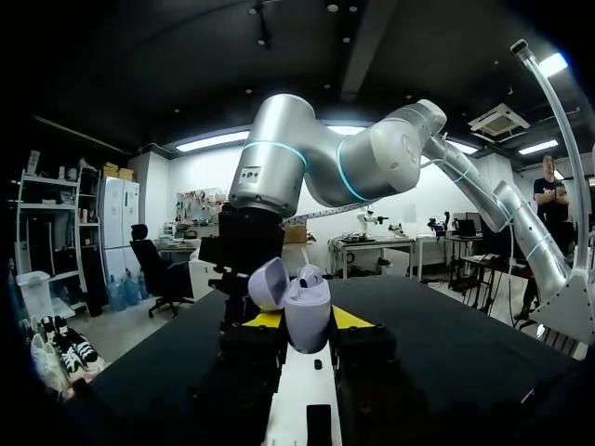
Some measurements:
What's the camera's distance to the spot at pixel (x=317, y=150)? About 25.1 cm.
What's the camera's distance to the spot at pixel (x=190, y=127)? About 263.3 cm.
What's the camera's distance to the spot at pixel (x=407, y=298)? About 45.7 cm.
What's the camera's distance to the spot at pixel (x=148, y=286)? About 161.2 cm.
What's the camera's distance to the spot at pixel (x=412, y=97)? About 250.6 cm.
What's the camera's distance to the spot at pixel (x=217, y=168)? About 309.9 cm.
